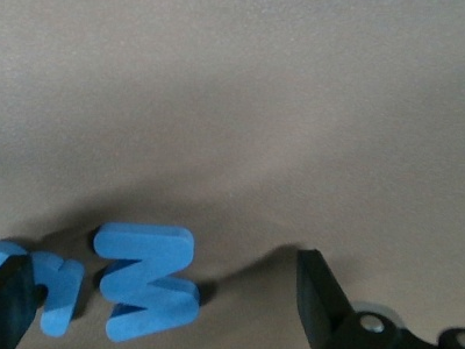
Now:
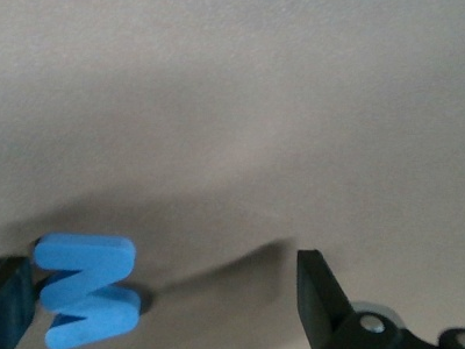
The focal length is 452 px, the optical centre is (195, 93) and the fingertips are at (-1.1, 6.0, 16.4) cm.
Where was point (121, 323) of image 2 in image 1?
[181, 315]
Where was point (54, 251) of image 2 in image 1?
[113, 240]
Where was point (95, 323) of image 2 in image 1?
[155, 314]
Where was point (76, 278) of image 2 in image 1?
[135, 268]
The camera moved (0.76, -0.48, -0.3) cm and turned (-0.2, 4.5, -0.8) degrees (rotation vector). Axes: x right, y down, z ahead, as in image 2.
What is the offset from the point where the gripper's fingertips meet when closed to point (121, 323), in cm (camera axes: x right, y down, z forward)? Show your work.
In image 1: (181, 315)
Lens distortion: small
With the camera's turn undone = (181, 315) rotated by (0.2, -4.5, 0.8) degrees = (142, 314)
Parallax in x = 142 - 121 = 21 px
Pixels from centre = 142 - 195 = -53 px
Depth = (focal length * move right - pixels from centre * move ahead) / parallax = (452 * 0.76 - (-53) * (-0.3)) / 21 = (343.52 - 15.9) / 21 = 327.62 / 21 = 15.6 cm
Right of the camera = (x - centre x) * depth / focal length = (121 - 195) * 15.6 / 452 = -2.6 cm
Down from the camera = (y - centre y) * depth / focal length = (323 - 93) * 15.6 / 452 = 7.9 cm
Offset = (right, down, depth) - fingertips = (-2.6, 7.9, 15.6) - (-1.1, 6.0, 16.4) = (-1.5, 1.9, -0.8) cm
Between the fingers? no
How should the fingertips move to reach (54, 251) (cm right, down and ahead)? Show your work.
In image 1: (113, 240)
Lens distortion: small
With the camera's turn undone = (113, 240) rotated by (0.2, -4.5, 0.8) degrees = (74, 239)
Parallax in x = 74 - 54 = 20 px
Pixels from centre = 74 - 195 = -121 px
Depth = (focal length * move right - pixels from centre * move ahead) / parallax = (452 * 0.76 - (-121) * (-0.3)) / 20 = (343.52 - 36.3) / 20 = 307.22 / 20 = 15.4 cm
Right of the camera = (x - centre x) * depth / focal length = (54 - 195) * 15.4 / 452 = -4.8 cm
Down from the camera = (y - centre y) * depth / focal length = (251 - 93) * 15.4 / 452 = 5.4 cm
Offset = (right, down, depth) - fingertips = (-4.8, 5.4, 15.4) - (-1.1, 6.0, 16.4) = (-3.7, -0.6, -1.0) cm
Between the fingers? maybe
